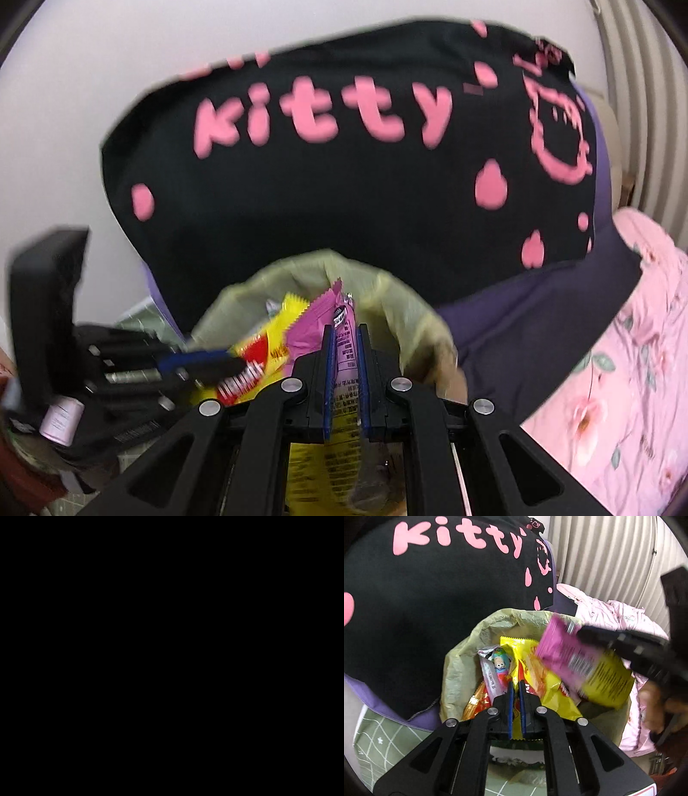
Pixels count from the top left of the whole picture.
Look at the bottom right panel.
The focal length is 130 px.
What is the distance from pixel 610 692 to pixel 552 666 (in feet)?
0.237

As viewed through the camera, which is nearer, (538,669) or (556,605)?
(538,669)

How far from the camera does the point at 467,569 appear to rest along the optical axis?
0.471 ft

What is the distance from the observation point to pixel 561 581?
5.099 ft

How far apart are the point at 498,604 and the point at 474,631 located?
0.087 metres

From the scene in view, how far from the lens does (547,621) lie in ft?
0.565

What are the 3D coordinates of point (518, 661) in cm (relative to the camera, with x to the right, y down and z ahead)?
(0.3, 0.8, 13.3)

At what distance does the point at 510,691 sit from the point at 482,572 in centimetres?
17.0

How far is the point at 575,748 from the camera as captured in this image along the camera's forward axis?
5.6cm

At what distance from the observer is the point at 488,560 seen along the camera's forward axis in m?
0.170

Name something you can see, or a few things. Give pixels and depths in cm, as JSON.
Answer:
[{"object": "pink-yellow wrapper", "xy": [581, 667], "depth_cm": 12.1}, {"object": "yellow wrapper", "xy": [538, 680], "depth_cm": 13.3}, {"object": "white-and-blue wrapper", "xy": [495, 667], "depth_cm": 14.3}, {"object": "bin bag", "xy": [460, 667], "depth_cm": 12.6}]

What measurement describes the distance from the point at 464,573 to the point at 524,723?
17.7cm

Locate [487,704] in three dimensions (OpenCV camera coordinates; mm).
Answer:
(-27, 49, 120)

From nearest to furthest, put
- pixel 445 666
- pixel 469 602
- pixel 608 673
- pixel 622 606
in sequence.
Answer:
1. pixel 608 673
2. pixel 445 666
3. pixel 469 602
4. pixel 622 606

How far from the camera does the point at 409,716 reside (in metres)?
0.128

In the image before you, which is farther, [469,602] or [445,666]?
[469,602]

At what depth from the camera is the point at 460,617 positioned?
0.150 meters

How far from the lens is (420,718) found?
0.146 m
